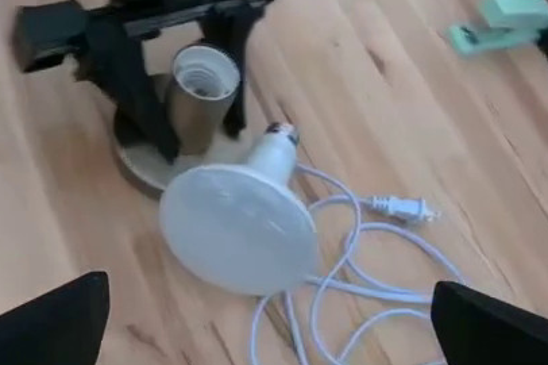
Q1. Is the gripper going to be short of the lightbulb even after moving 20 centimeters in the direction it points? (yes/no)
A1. No

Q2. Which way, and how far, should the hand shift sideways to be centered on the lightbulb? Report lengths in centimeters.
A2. For the lightbulb: 1.1 centimeters left.

